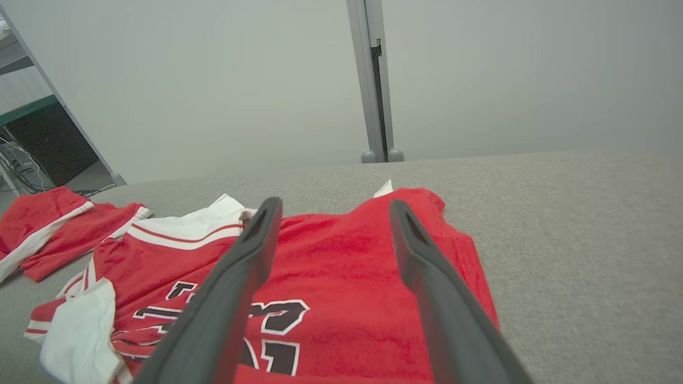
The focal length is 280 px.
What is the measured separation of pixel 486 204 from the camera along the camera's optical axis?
0.963 ft

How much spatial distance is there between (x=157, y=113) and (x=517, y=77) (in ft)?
3.075

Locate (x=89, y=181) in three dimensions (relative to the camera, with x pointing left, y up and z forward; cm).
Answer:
(173.2, 7.1, 180.1)

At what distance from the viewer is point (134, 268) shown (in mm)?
279

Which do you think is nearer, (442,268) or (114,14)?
(442,268)

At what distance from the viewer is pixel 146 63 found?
0.707 metres

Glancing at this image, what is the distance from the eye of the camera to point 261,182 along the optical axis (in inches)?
17.38

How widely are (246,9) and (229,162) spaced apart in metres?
0.420

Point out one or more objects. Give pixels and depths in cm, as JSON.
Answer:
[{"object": "garment", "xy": [340, 256], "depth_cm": 25.2}]

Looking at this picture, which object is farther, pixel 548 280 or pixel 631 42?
pixel 631 42

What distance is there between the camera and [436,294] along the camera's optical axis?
6.8 cm

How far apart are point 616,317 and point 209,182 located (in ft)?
1.772

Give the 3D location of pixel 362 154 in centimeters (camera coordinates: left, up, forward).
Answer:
(-5.6, 9.9, 72.0)

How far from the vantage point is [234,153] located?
81.3 cm

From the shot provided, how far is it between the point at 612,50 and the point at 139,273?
0.812m

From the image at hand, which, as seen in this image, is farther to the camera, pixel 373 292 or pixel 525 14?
pixel 525 14

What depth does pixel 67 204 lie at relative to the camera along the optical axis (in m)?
0.408

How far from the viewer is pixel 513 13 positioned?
1.580 feet
